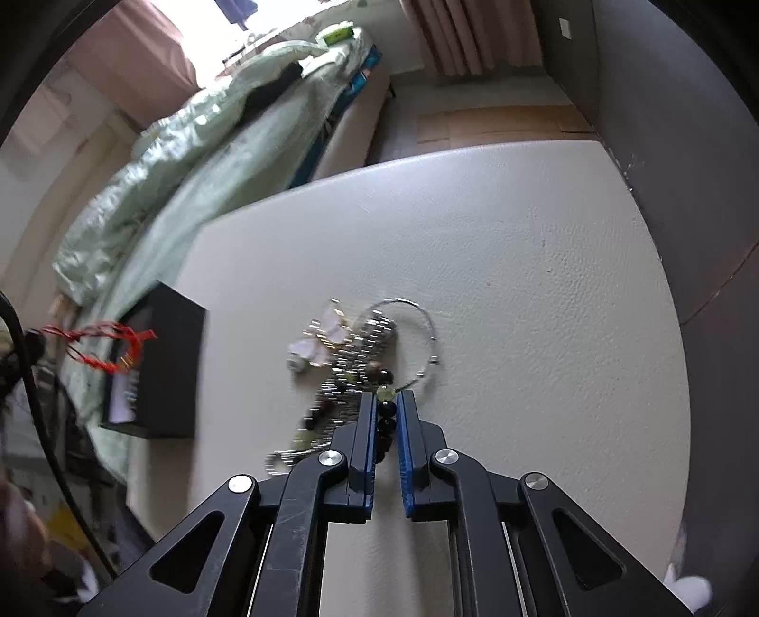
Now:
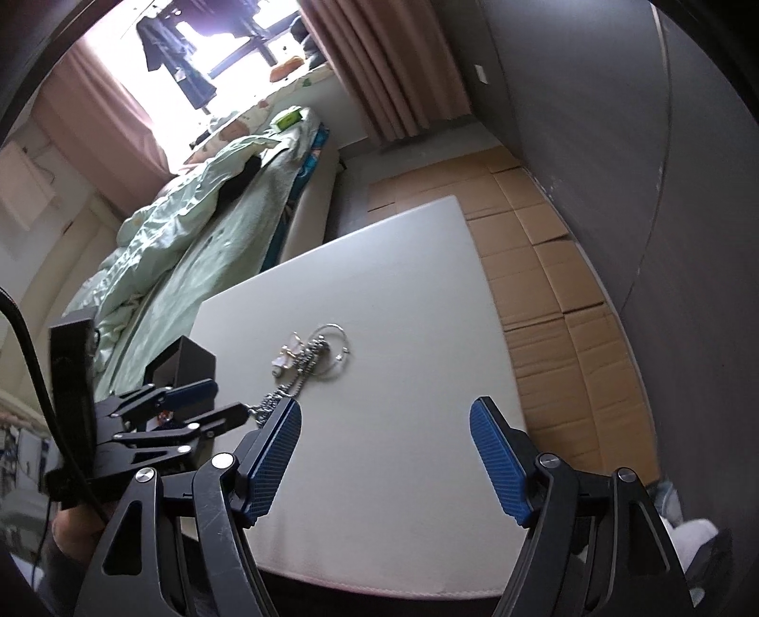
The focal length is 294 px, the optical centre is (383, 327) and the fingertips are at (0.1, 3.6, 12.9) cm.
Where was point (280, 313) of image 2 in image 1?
[309, 257]
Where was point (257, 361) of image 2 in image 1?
[266, 336]
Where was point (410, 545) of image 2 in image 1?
out of view
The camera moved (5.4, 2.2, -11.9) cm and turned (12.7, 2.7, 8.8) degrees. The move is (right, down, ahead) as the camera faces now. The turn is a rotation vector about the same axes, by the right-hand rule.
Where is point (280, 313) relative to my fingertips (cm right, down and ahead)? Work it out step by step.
Same point in image 1: (309, 257)
Lens distortion: small
Without the rotation = (309, 257) rotated by (-12.7, -2.7, -8.8) degrees = (291, 336)
Disparity in y = 336 - 313 = 23 px
Pixels from centre = 336 - 327 = 9 px
Depth = (focal length * move down - pixels from centre * move ahead) / disparity = (294 * 2.2 - 9 * (-11.9)) / 23 = (646.8 - (-107.1)) / 23 = 753.9 / 23 = 32.8 cm
Right of the camera ~ -12.0 cm
Down from the camera ~ -1.7 cm
From the fingertips = (right, down, depth) - fingertips = (-12.0, -1.7, 32.8) - (0.1, 3.6, 12.9) = (-12.1, -5.3, 19.9) cm
Between the fingers? no
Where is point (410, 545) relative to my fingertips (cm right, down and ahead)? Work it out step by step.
Same point in image 1: out of view, so can't triangulate
Depth by eye ~ 14.6 cm
Right of the camera ~ 1.7 cm
Down from the camera ~ 13.7 cm
From the fingertips = (right, down, depth) - fingertips = (1.7, 13.7, 14.6) - (0.1, 3.6, 12.9) = (1.6, 10.1, 1.7) cm
Between the fingers? no
